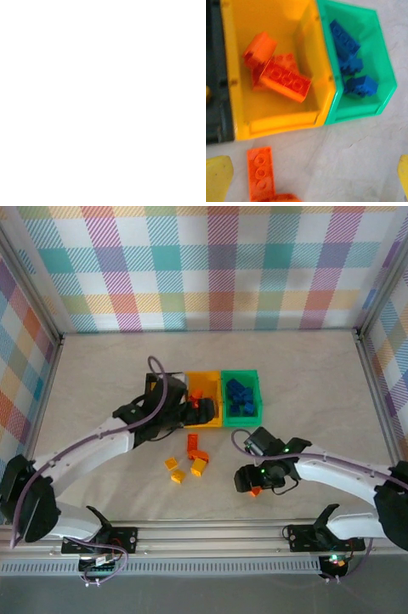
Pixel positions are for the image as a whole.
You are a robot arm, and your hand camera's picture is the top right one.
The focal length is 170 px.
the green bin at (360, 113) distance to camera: 28 centimetres
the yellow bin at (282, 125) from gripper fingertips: 13 centimetres
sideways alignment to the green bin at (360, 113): right 8 centimetres
